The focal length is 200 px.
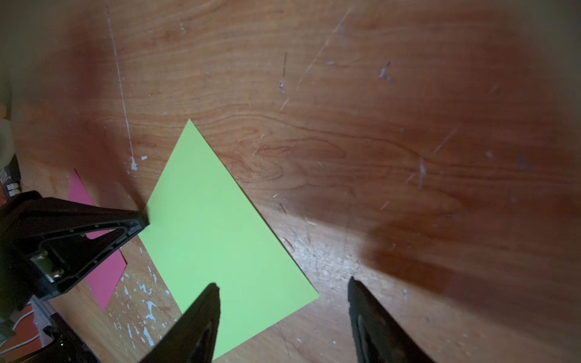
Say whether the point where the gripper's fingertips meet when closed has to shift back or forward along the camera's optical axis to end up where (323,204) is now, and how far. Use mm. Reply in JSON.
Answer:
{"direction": "forward", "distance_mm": 20}

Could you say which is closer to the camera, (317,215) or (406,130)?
(406,130)

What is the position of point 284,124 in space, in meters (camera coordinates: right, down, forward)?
(0.000, -0.029, 0.120)

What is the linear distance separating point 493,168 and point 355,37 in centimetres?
7.7

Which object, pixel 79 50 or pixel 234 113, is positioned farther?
pixel 79 50

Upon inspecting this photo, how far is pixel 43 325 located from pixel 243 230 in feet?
2.136

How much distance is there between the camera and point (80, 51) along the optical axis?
0.730ft

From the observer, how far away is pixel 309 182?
0.117m

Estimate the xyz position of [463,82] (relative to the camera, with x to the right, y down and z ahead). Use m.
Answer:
(0.070, -0.035, 0.080)

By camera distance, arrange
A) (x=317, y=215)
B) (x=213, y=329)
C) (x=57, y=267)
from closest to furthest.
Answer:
(x=213, y=329) < (x=317, y=215) < (x=57, y=267)

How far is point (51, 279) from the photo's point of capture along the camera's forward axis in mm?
164

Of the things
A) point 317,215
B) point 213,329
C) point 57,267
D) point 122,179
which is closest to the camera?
point 213,329

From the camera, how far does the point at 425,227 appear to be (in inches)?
3.67

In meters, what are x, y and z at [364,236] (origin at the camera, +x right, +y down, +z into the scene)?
(0.042, 0.029, 0.107)

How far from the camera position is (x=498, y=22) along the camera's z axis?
73 millimetres

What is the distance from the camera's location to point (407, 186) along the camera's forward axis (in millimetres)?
94

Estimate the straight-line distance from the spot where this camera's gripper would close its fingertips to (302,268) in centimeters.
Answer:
3.5

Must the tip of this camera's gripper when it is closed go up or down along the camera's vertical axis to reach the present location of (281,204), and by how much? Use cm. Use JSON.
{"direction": "up", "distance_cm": 3.5}

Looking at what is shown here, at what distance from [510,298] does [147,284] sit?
0.962 feet

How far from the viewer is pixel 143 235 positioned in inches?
8.48

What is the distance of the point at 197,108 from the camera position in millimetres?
152

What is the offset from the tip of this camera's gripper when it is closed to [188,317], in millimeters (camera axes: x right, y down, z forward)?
(-35, -4, -23)

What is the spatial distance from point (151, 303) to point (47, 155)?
0.293 metres

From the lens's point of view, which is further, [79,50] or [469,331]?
[79,50]

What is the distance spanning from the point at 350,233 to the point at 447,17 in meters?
0.096

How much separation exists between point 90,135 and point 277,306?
0.912ft

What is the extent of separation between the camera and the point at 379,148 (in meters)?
0.097
